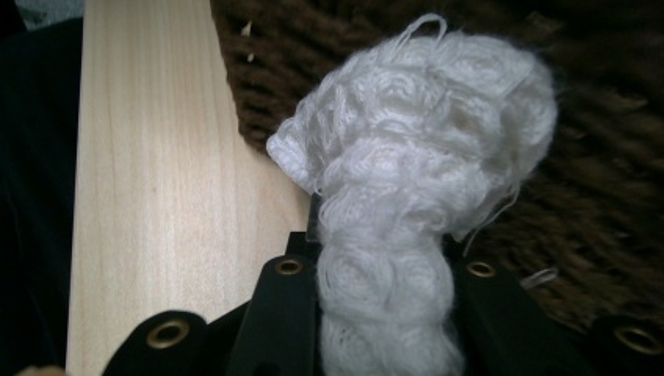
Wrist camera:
Input: Could you check if the white knitted cloth at (x=415, y=157) is closer to the camera than 36 mm?
Output: nope
Input: Could you check if the point at (x=304, y=249) is closer to the camera than 100 mm?
Output: yep
Input: Could you check if the point at (x=188, y=38) is closer to the camera than 200 mm?
Output: yep
Input: Could you check if the point at (x=122, y=80) is closer to the camera than 100 mm?
Output: nope
Input: Could you check if the point at (x=138, y=32) is closer to the camera than 70 mm?
Output: nope
Input: Could you check if the point at (x=386, y=196) is closer to the camera than 30 mm?
Output: nope
